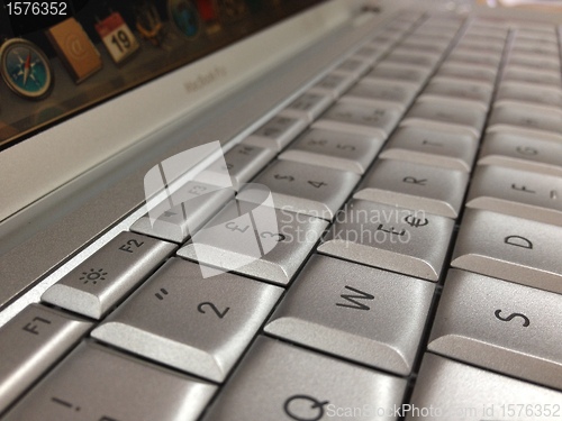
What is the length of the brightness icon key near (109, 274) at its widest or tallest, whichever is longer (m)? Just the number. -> 0.015
